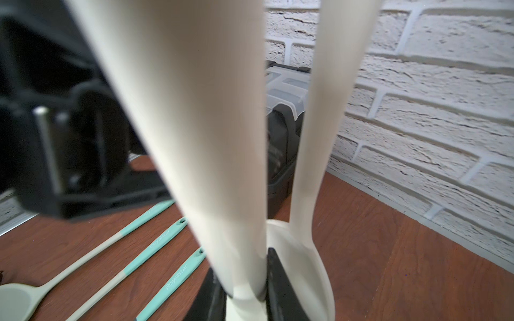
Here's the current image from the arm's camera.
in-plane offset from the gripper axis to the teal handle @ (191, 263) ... 3.3 inches left, then 6.4 inches down
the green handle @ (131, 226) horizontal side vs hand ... left
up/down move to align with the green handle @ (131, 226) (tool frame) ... 6.2 inches down
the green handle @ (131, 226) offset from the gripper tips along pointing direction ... 6.8 inches
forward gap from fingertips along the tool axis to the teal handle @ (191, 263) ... 4.3 inches
